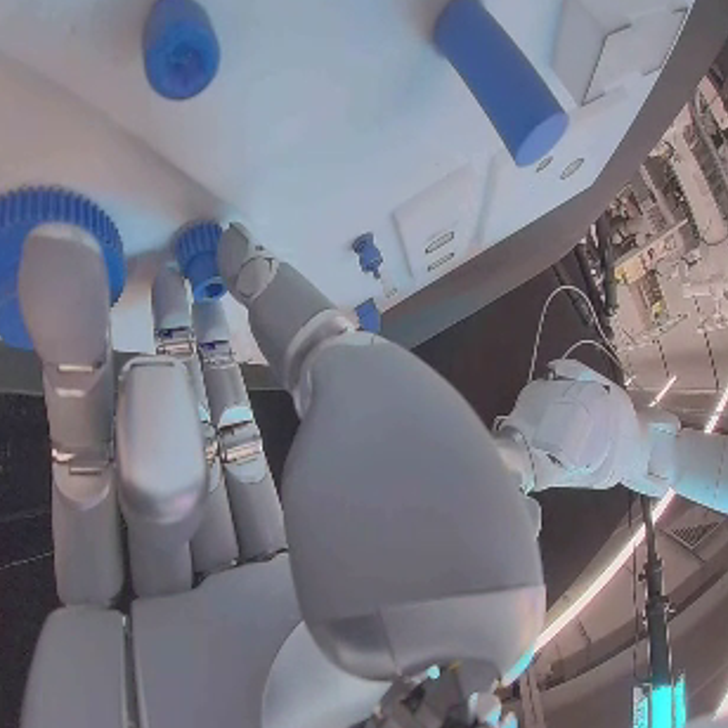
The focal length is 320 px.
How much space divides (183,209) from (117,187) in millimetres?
27

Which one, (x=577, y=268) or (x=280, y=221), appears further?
(x=577, y=268)

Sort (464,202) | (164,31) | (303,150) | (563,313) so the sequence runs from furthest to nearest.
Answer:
(563,313) > (464,202) > (303,150) > (164,31)

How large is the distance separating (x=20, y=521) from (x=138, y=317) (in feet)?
1.958

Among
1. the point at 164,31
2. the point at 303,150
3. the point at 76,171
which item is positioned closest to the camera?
the point at 164,31

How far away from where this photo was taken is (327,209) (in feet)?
0.457

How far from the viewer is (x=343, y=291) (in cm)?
24.5

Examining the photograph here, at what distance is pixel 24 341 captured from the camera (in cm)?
9.0

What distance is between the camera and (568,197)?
28.7 centimetres

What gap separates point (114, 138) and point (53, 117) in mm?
18

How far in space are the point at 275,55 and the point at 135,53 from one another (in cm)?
3.3

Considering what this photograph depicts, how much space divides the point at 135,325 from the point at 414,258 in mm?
189

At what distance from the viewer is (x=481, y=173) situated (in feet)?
0.580

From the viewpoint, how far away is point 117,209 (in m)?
0.078

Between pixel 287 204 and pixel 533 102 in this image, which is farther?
pixel 287 204

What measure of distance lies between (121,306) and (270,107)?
102mm

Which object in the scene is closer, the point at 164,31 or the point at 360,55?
the point at 164,31

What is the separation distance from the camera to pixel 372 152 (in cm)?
11.7

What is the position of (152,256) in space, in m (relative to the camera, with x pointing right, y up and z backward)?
(-0.083, 0.036, -0.106)

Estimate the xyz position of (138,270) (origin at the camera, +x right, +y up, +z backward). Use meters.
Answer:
(-0.092, 0.032, -0.108)

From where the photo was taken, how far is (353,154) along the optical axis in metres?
0.113

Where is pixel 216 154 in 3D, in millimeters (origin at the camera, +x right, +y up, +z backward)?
(-42, 51, -80)

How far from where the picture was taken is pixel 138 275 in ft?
0.360
